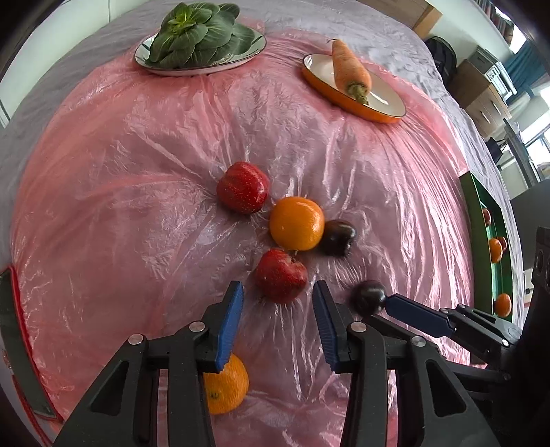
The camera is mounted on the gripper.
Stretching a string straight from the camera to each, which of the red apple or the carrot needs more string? the carrot
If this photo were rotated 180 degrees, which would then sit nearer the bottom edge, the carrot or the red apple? the carrot
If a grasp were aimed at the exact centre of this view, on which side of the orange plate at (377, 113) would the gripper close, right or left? left
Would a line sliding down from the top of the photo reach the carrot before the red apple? yes
